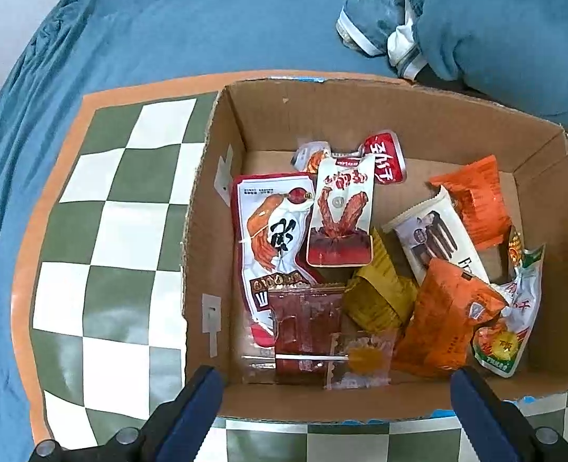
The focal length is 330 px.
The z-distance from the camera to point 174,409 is 8.3 cm.
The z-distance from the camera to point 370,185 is 29.6 cm.
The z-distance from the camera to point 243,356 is 28.9 cm.
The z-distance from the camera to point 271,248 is 30.5 cm.
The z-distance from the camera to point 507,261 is 29.4 cm.
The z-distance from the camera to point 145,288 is 30.6 cm.
